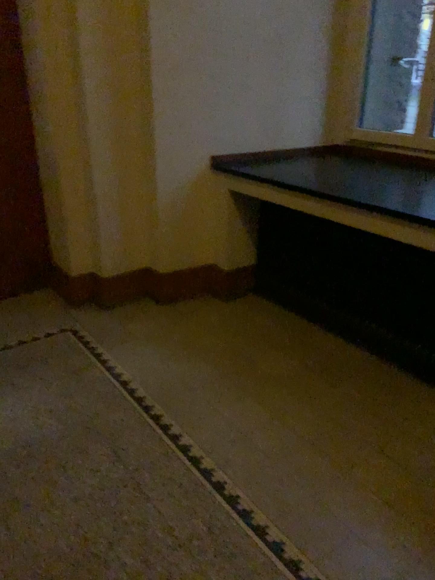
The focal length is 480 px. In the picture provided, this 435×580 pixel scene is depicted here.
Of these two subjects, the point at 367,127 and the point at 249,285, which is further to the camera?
the point at 367,127

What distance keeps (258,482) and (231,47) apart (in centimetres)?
244

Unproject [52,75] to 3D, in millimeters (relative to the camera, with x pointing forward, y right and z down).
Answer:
(2746, -932, -1184)

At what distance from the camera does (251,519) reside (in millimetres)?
1719

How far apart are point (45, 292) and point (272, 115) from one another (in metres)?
1.98

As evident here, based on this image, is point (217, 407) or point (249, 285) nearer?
point (217, 407)

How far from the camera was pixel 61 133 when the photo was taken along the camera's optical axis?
2.87 metres

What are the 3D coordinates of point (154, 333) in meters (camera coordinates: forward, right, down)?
(2.91, -0.38, 0.30)

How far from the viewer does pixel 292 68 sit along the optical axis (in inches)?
125

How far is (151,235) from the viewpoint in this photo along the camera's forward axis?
10.6ft

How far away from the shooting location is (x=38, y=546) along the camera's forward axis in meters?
1.62

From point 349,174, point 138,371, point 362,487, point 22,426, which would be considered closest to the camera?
point 362,487

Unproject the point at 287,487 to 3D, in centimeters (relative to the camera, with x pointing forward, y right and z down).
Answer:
(185, 27, 78)

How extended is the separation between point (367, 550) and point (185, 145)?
92.7 inches

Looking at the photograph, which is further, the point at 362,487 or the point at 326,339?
the point at 326,339

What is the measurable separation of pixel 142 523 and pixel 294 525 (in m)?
0.53

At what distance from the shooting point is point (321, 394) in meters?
2.38

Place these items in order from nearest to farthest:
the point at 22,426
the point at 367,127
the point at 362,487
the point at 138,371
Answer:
the point at 362,487 → the point at 22,426 → the point at 138,371 → the point at 367,127

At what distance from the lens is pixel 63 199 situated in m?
3.02

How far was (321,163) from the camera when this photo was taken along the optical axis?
3.20 m

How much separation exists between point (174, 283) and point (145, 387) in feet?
3.42

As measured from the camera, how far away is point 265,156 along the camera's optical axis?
3.31 meters

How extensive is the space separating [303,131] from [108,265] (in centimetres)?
164
